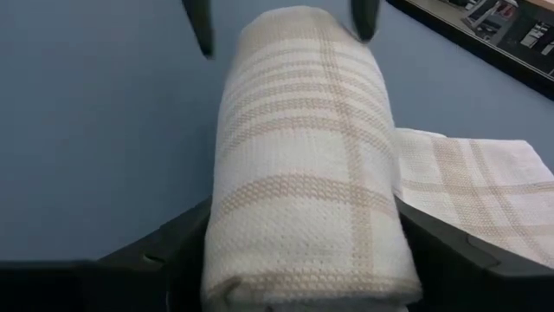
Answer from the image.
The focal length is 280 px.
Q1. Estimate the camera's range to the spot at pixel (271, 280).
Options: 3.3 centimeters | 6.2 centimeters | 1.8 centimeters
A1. 6.2 centimeters

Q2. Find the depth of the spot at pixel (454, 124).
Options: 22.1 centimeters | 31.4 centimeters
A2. 22.1 centimeters

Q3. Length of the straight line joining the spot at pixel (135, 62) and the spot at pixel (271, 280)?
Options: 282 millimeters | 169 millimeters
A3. 169 millimeters

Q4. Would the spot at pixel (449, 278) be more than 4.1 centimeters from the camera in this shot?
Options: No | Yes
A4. Yes

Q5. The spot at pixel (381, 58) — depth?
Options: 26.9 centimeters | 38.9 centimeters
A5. 26.9 centimeters

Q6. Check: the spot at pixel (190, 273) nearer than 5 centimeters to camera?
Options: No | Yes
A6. No

